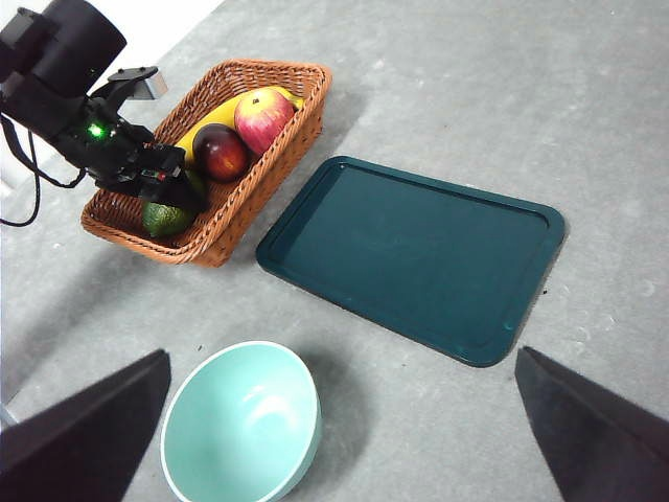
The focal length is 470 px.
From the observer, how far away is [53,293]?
1.828ft

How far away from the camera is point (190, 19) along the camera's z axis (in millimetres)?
866

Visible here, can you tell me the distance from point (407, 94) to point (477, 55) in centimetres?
10.0

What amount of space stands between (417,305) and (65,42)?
350 mm

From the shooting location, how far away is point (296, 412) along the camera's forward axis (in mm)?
386

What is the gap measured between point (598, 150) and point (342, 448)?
0.357 meters

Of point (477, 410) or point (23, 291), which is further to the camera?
point (23, 291)

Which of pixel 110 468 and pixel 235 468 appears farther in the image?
pixel 235 468

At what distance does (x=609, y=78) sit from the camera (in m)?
0.499

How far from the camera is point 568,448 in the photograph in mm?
98

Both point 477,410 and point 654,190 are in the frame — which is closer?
point 477,410

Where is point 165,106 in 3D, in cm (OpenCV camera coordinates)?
(-27.4, -22.2, 73.4)

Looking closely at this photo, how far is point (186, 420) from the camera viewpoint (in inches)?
14.35

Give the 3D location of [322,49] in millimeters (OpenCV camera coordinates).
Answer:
(-30, -295, 698)

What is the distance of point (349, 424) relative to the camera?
37.0 centimetres

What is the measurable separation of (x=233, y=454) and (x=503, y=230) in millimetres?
296

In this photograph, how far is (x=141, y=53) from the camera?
0.814 m
